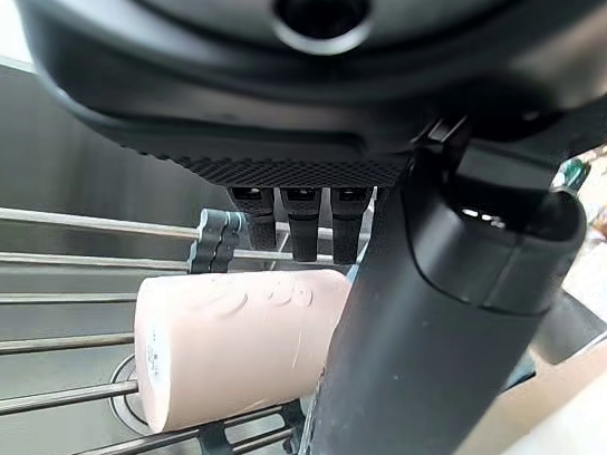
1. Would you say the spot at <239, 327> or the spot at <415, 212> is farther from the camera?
spot at <239, 327>
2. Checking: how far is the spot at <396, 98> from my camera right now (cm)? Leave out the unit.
5.1
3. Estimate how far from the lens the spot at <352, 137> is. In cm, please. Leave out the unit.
6.2
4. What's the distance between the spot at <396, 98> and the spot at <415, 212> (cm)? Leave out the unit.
2.1
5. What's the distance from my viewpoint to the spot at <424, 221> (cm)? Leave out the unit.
5.9
